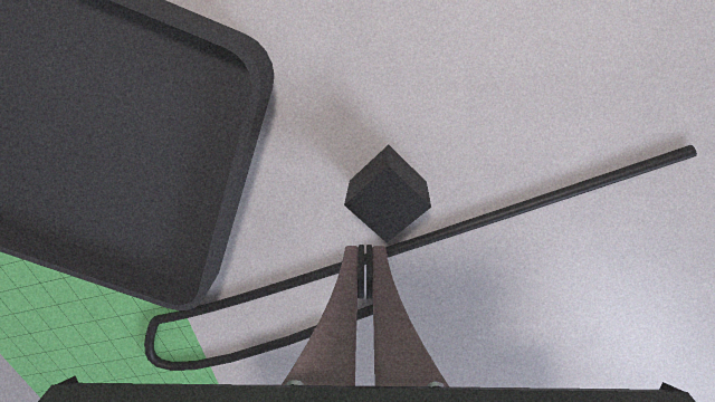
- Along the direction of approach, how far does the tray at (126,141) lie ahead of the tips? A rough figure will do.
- 4 centimetres
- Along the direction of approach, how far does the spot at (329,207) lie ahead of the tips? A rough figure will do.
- 4 centimetres
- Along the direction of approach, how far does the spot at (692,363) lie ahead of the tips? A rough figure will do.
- 3 centimetres
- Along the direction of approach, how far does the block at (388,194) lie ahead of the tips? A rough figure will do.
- 1 centimetre
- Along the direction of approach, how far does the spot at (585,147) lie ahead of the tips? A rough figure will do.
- 3 centimetres
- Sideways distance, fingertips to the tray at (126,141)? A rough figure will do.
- left 12 centimetres
